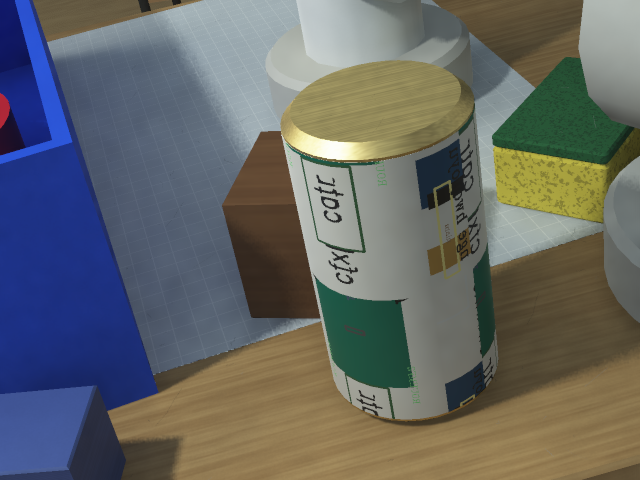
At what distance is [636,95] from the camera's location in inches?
14.83

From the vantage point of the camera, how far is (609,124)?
0.472 meters

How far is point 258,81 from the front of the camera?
663mm

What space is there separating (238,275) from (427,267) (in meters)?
0.160

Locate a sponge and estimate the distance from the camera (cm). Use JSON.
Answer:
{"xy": [561, 149], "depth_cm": 46.3}

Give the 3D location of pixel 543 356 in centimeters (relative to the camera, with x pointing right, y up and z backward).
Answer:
(8.8, -4.6, -40.9)

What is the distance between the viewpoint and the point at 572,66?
1.720 ft

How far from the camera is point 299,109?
35.1 centimetres

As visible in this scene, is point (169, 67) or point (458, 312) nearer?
point (458, 312)

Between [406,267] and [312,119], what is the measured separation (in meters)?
0.058

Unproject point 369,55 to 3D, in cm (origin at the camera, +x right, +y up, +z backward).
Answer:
(2.7, 10.2, -57.0)

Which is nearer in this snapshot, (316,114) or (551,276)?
(316,114)

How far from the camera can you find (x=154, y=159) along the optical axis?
599mm

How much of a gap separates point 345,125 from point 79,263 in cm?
12.0

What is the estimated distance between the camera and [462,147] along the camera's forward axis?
13.21 inches

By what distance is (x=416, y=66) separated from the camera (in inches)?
14.28

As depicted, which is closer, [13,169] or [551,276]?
[13,169]

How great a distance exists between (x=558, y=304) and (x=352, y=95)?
14.3 centimetres
